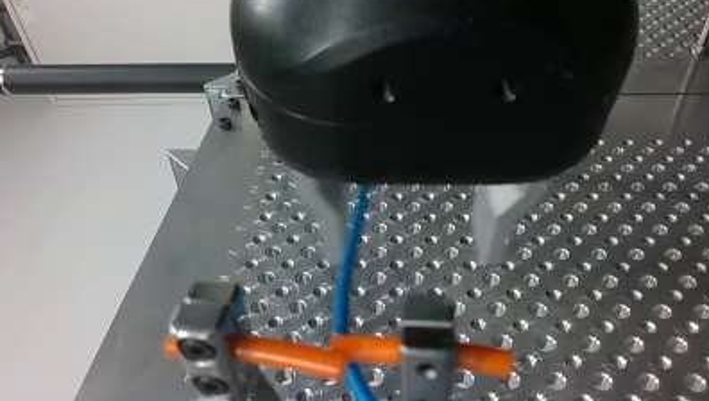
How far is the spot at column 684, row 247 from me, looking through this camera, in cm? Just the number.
29
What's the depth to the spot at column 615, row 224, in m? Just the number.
0.31
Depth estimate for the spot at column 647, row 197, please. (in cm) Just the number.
33
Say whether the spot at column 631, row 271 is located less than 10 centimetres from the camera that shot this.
No
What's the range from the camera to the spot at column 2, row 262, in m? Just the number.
1.31
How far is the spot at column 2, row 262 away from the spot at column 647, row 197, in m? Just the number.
1.41
